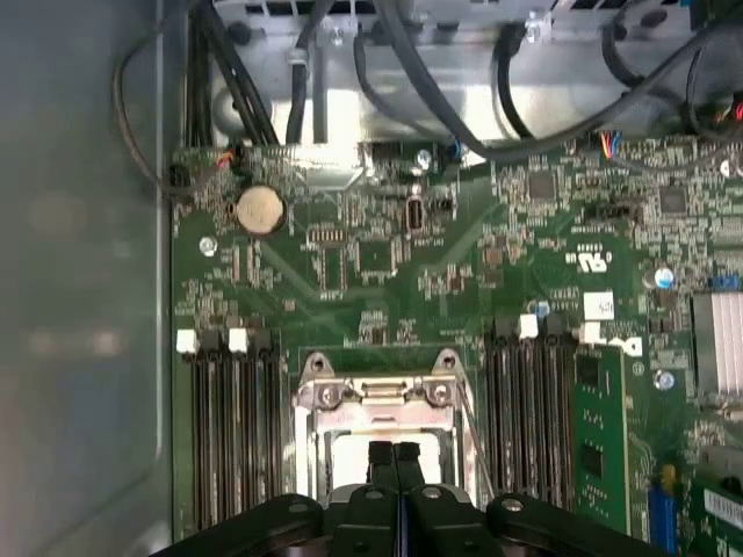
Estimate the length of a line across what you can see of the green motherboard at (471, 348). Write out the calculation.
Real size ≈ 21.9 cm
Endpoints: (175, 348), (713, 348)
Size in the image = 713 - 175 = 538 px
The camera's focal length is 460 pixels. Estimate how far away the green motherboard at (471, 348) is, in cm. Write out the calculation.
Distance = focal length · real size / size in the image = 460 · 21.9 / 538 = 18.7 cm
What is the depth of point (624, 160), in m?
0.201
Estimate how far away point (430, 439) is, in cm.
18.7
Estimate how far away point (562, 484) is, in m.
0.191
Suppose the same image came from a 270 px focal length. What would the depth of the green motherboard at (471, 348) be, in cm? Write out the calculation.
Distance = focal length · real size / size in the image = 270 · 21.9 / 538 = 11.0 cm
